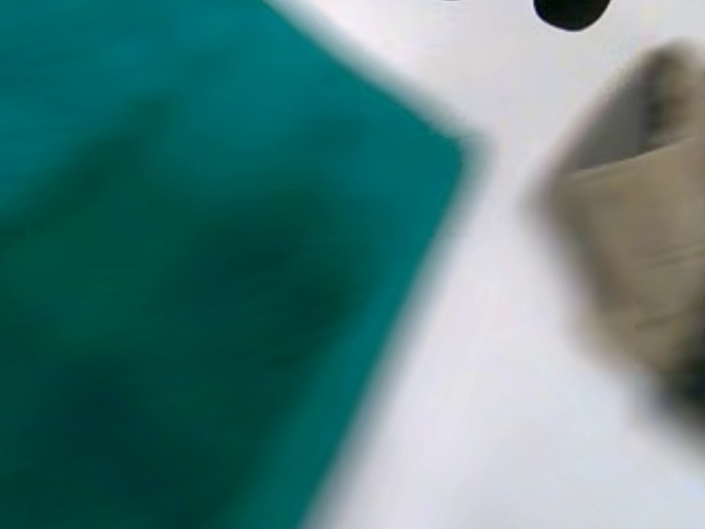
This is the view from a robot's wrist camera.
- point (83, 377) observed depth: 21 centimeters.
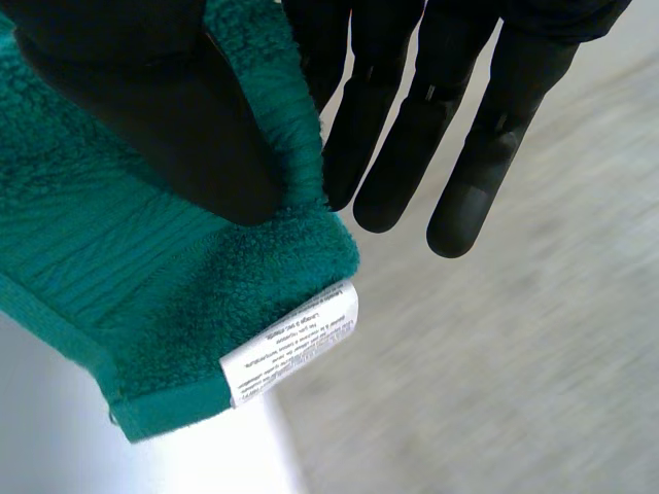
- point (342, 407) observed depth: 55 centimeters.
